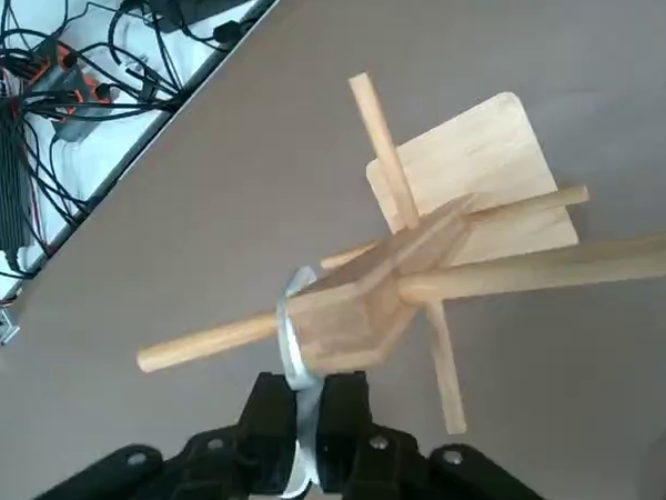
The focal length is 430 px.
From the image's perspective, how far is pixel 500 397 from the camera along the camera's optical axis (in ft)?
1.464

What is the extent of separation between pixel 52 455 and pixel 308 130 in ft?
2.682

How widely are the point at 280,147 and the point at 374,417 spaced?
1.117 feet

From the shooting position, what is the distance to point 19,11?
655 millimetres

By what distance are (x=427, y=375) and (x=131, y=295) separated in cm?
45.4

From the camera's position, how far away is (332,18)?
450 millimetres

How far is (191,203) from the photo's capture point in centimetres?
57.3

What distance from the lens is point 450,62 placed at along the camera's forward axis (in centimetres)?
41.0

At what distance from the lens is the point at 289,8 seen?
1.536 ft

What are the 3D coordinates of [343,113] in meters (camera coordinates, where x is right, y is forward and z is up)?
(0.011, 0.464, 0.146)

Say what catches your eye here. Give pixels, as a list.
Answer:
- black edged scissors [294, 356]
- wooden rack [369, 306]

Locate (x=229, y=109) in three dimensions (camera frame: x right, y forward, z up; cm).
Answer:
(-12.5, 52.2, 16.9)

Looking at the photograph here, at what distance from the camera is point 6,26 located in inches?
26.53

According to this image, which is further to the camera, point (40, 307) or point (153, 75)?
point (40, 307)

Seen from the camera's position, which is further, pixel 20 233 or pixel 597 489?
pixel 20 233

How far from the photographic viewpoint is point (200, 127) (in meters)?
0.545

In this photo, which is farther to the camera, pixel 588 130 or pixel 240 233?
pixel 240 233

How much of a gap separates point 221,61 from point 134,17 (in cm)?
14.1
